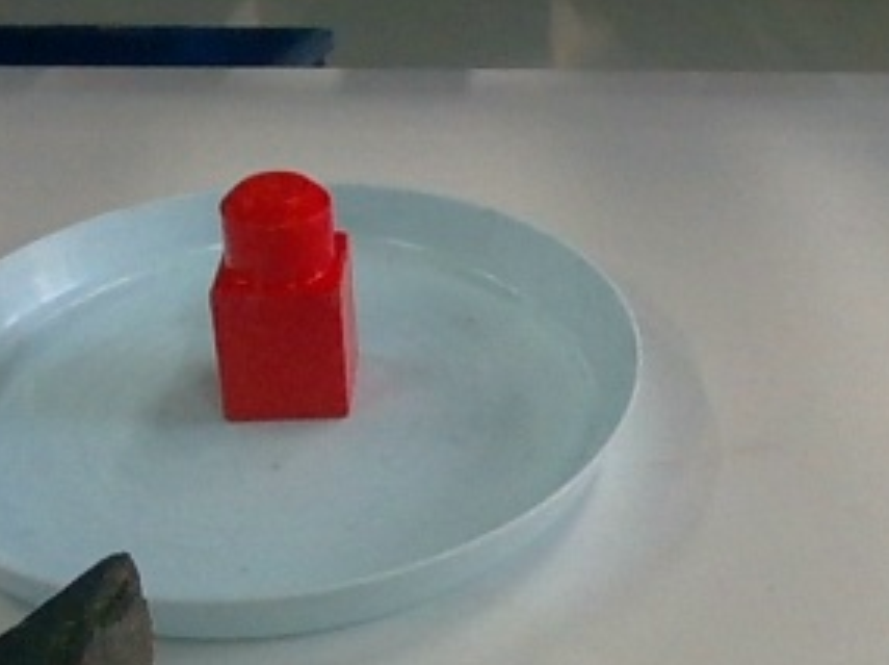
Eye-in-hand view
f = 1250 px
Is the 8 cm opening of the gripper wide enough for the red block seen at (288, 351)?
Yes.
To place the pale blue plate seen at (51, 429) at the red block seen at (288, 351), which direction across the image would it travel, left or right?
Right.
